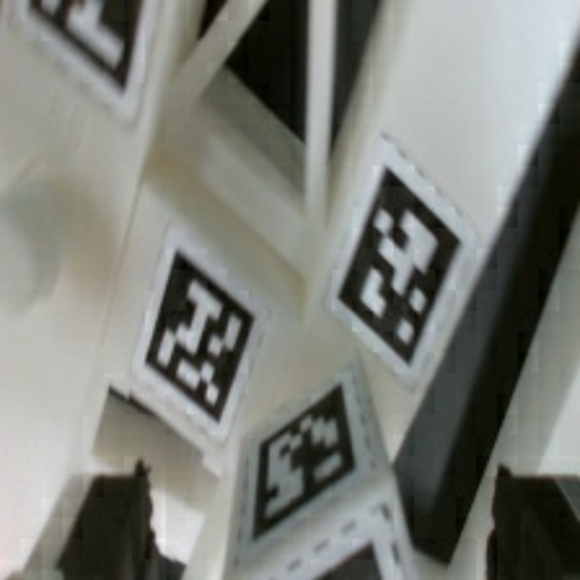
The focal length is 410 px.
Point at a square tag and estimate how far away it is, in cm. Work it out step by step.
Position in the image: (203, 330)
Endpoints: (146, 318), (254, 354)
Apparent span = √((254 - 146)² + (354 - 318)²) = 114 px
Physical span ≈ 2.6 cm
Distance = focal length · physical span / apparent span = 410 · 2.6 / 114 = 9.4 cm
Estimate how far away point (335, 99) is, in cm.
18.0
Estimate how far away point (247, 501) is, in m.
0.081
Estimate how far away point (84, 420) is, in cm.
10.6
